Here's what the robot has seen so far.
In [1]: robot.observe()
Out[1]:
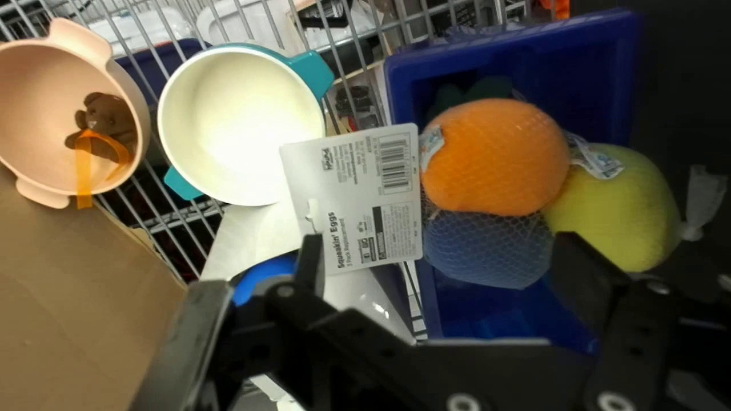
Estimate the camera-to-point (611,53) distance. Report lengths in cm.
about 22.2 centimetres

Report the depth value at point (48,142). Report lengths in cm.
about 35.4 centimetres

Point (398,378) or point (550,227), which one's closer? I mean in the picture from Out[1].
point (398,378)

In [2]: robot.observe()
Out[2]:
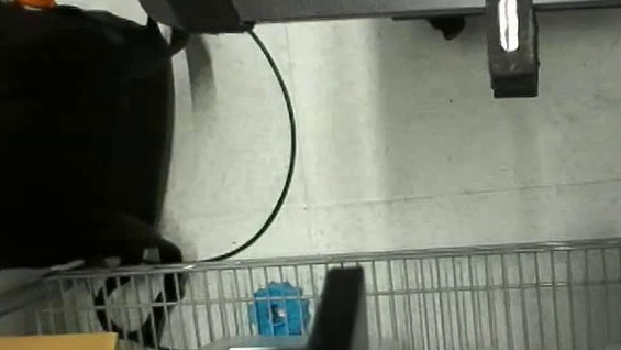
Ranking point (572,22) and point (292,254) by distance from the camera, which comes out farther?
point (292,254)

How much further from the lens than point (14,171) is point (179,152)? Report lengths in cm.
about 34.3 centimetres

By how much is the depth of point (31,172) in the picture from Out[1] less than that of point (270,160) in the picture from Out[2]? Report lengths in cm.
83.5 centimetres

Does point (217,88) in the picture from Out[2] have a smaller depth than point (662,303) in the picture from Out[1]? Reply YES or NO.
NO

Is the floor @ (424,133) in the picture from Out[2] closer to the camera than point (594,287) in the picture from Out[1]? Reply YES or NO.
NO

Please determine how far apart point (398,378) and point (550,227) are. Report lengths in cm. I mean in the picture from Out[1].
about 19.3 centimetres

